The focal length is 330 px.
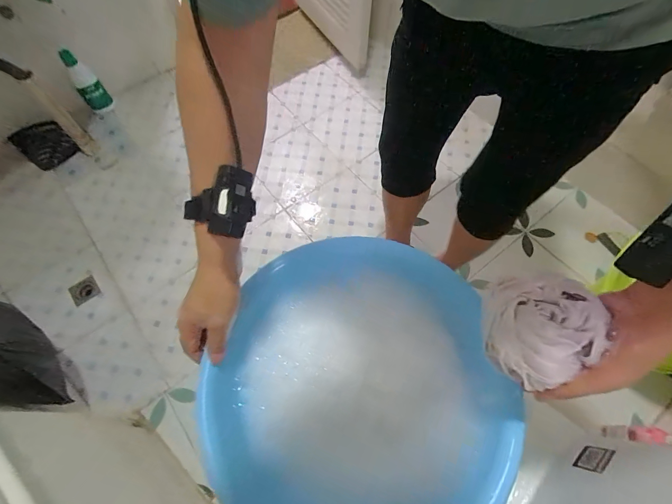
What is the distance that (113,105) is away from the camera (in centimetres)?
139.5

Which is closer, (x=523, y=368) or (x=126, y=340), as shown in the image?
(x=523, y=368)

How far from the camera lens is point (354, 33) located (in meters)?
1.336

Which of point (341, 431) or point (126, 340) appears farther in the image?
point (126, 340)

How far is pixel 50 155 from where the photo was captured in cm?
125.8

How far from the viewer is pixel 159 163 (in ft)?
4.231

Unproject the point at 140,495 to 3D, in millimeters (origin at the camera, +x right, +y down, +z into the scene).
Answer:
(-432, 538, 727)

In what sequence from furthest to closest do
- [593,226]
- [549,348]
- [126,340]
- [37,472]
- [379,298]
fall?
[593,226] > [126,340] > [37,472] > [379,298] > [549,348]

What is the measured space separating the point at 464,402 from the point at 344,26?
146.4 cm

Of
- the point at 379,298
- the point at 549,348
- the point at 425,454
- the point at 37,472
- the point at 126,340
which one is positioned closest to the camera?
the point at 549,348

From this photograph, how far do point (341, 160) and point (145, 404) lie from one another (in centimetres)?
104.5

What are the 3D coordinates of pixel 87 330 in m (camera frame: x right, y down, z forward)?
(-0.781, 0.247, 1.034)

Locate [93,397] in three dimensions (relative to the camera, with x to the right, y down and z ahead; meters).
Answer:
(-0.669, 0.401, 0.910)

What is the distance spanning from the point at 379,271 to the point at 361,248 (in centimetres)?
4.5

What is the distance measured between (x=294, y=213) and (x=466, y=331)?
2.903ft

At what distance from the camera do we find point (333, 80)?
61.11 inches

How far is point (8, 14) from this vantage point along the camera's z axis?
1.031m

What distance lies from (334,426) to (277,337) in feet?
0.466

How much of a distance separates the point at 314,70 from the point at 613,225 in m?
1.379

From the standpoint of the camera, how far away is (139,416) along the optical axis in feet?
2.871

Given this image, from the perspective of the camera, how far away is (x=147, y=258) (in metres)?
1.115

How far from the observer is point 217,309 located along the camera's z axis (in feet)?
1.230

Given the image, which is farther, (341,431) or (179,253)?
(179,253)
